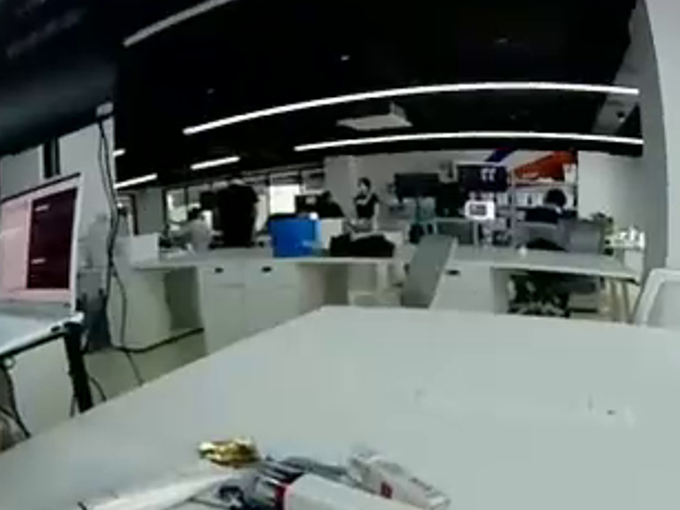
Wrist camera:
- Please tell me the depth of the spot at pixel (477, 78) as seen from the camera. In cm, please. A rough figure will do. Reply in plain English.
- The spot at pixel (477, 78) has a depth from the camera of 502 cm.
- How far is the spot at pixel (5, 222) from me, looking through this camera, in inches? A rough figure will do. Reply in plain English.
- The spot at pixel (5, 222) is at a depth of 32 in.
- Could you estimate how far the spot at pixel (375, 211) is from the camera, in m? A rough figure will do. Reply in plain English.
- The spot at pixel (375, 211) has a depth from the camera of 5.98 m.
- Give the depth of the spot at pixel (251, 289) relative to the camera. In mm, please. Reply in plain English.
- The spot at pixel (251, 289) lies at roughly 3008 mm from the camera.
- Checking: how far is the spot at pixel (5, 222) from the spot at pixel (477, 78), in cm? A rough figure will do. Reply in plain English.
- The distance of the spot at pixel (5, 222) from the spot at pixel (477, 78) is about 517 cm.
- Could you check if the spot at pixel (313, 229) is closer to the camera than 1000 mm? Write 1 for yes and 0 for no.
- 0
